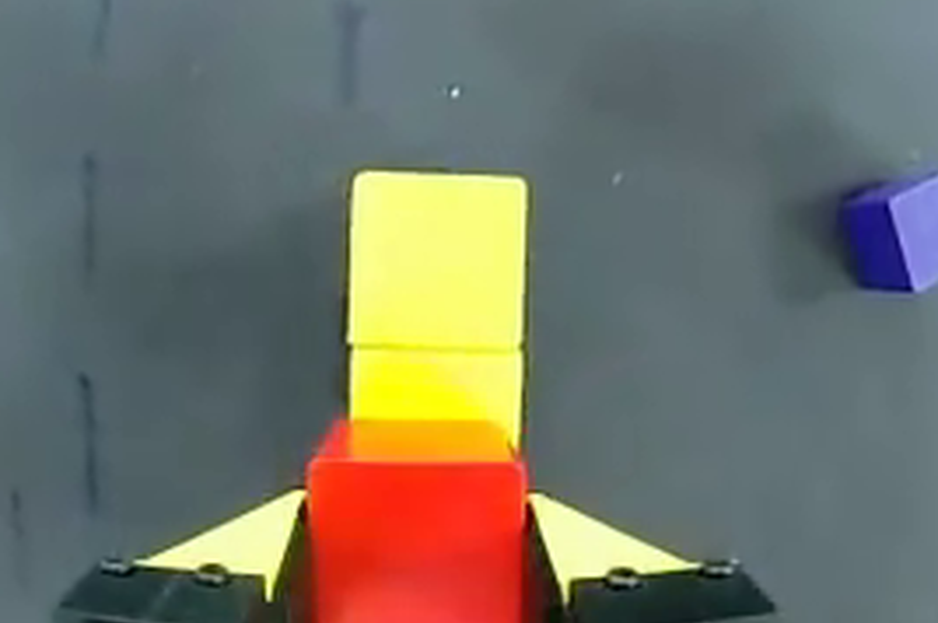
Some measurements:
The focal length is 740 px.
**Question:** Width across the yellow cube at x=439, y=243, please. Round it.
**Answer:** About 3 centimetres

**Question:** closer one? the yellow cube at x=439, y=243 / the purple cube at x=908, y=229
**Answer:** The yellow cube

